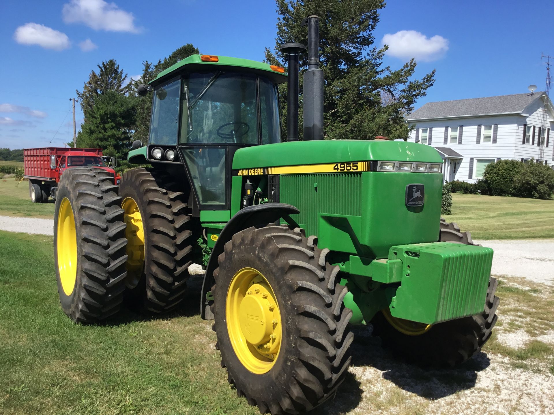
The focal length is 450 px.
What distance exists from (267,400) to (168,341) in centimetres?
173

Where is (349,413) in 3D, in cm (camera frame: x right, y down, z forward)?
(54, 154, 339)

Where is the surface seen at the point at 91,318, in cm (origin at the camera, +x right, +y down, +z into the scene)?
(-200, 120, 489)

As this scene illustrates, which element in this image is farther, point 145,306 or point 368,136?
point 368,136

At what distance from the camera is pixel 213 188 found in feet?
16.7

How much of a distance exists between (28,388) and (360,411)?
255 centimetres

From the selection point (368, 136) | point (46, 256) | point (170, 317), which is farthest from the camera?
point (368, 136)

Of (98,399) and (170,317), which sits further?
(170,317)

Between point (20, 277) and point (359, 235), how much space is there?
19.3 feet

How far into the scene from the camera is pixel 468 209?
20.8 meters

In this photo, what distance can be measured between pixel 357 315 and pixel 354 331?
180 centimetres

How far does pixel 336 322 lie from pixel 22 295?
4.75 metres

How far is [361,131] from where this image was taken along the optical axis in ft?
57.0

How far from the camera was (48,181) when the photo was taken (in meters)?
22.2

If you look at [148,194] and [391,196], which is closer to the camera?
[391,196]

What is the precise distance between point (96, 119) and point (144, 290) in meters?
33.6

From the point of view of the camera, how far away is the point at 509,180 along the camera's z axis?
2912 cm

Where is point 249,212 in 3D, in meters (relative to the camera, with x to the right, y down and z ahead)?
(-0.23, 0.04, 3.77)

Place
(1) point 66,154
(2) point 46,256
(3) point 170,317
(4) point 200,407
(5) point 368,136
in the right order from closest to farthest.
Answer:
1. (4) point 200,407
2. (3) point 170,317
3. (2) point 46,256
4. (5) point 368,136
5. (1) point 66,154

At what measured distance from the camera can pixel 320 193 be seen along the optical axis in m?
3.83

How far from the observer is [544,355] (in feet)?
15.2

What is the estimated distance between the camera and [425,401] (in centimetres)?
366

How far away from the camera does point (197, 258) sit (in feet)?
17.7
